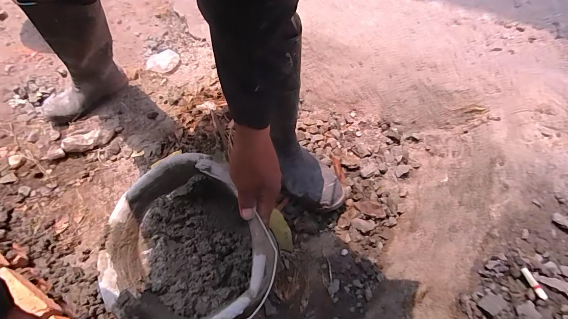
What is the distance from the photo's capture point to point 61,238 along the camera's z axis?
742mm

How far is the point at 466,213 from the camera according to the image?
48.1 cm

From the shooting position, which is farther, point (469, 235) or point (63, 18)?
point (63, 18)

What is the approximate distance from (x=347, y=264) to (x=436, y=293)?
7.39 inches

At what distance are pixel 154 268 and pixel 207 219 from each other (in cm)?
12.7

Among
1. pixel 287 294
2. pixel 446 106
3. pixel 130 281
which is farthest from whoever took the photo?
pixel 446 106

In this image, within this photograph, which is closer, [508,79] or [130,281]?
[130,281]

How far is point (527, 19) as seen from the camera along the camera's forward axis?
71.6cm

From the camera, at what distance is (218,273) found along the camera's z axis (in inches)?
20.40

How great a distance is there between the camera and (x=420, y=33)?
0.760 meters

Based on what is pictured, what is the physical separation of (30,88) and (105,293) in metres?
0.903

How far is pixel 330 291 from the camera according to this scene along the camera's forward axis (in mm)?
573

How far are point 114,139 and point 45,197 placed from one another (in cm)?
23.5

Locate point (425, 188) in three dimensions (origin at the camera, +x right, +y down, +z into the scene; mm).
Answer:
(292, 60, 621)

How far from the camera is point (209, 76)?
3.235 feet

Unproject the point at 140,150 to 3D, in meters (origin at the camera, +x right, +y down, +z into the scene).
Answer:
(-0.414, -0.026, 0.871)

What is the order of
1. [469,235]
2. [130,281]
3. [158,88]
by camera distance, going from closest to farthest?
[469,235], [130,281], [158,88]

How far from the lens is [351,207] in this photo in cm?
64.6

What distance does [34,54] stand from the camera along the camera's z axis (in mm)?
1063

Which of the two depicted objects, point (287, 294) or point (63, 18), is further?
point (63, 18)

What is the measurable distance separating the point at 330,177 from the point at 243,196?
0.296 m

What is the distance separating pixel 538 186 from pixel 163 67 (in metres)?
1.048

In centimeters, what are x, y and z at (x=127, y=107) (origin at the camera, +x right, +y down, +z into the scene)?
(-51.1, -16.9, 98.0)
